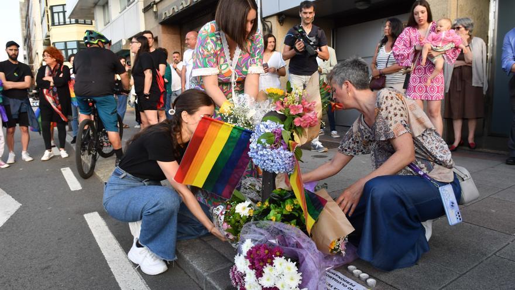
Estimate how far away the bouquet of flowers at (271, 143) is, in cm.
206.1
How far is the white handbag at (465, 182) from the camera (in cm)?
258.8
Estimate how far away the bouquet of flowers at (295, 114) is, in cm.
215.2
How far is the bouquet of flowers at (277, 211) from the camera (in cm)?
224.0
